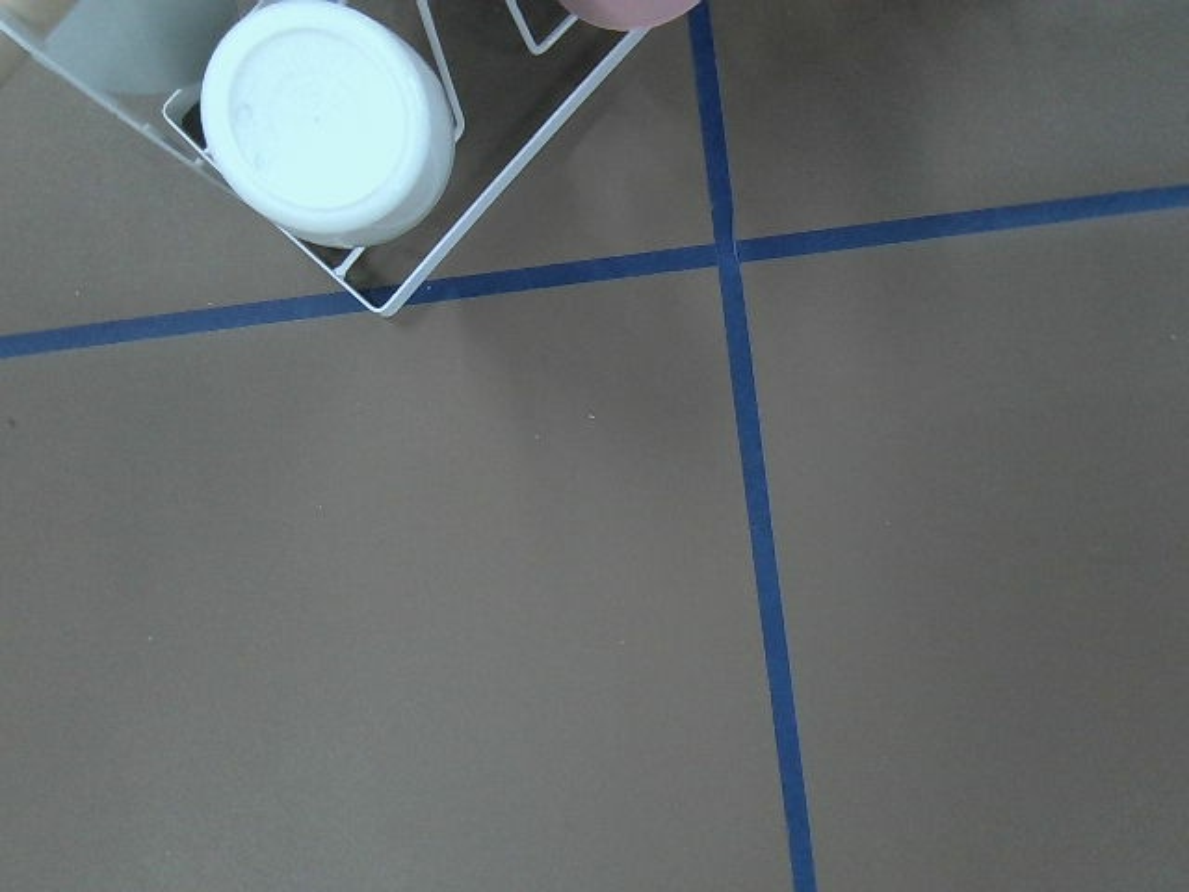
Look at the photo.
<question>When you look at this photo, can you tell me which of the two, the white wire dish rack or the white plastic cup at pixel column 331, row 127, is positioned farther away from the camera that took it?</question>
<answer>Of the two, the white wire dish rack and the white plastic cup at pixel column 331, row 127, the farther is the white wire dish rack.</answer>
